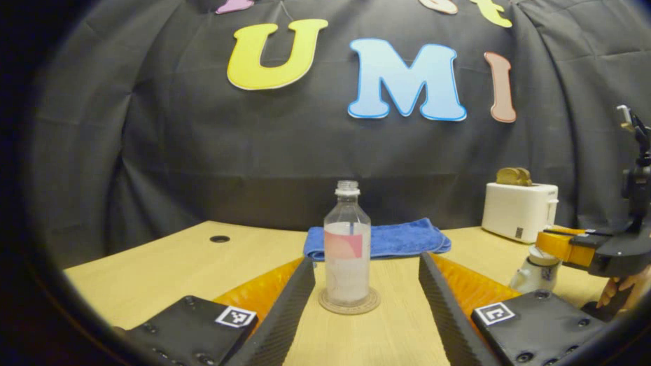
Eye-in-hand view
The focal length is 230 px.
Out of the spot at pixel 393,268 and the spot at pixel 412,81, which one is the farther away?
The spot at pixel 412,81.

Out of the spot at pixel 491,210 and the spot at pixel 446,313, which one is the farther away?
The spot at pixel 491,210.

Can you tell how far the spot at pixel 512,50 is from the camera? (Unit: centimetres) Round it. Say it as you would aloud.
Fifty-four centimetres.

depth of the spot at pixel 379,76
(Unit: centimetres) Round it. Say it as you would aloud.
Fifty-seven centimetres.

